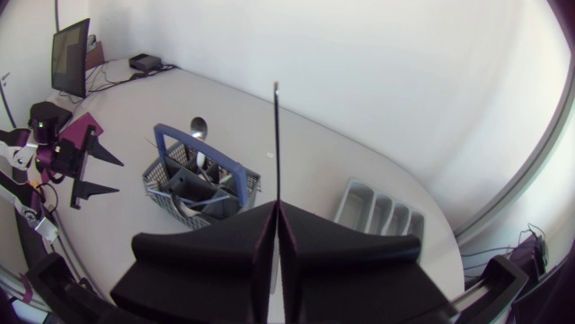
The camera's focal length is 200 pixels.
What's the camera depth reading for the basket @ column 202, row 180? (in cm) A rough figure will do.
38
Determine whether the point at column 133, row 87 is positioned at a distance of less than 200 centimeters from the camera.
yes
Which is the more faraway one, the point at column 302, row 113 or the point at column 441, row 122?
point at column 302, row 113
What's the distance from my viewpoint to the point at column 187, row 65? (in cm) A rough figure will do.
97
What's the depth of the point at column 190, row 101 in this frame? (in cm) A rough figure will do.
78
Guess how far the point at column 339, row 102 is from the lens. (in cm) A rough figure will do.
72
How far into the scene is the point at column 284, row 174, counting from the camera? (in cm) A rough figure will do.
59
